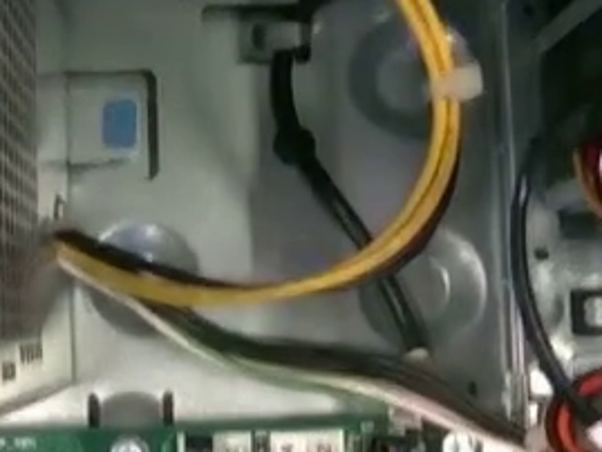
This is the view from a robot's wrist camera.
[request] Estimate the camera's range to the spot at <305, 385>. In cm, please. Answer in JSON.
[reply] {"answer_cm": 20.5}
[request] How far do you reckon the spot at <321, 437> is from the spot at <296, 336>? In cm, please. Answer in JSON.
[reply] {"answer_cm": 2.5}
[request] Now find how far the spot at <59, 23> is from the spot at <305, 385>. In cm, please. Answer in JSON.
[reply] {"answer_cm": 10.2}
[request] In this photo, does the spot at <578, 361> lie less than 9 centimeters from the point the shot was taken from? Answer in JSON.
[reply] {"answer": false}
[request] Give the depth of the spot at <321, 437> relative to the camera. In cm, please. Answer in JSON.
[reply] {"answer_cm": 19.7}
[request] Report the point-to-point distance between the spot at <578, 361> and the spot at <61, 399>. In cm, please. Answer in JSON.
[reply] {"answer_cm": 12.0}
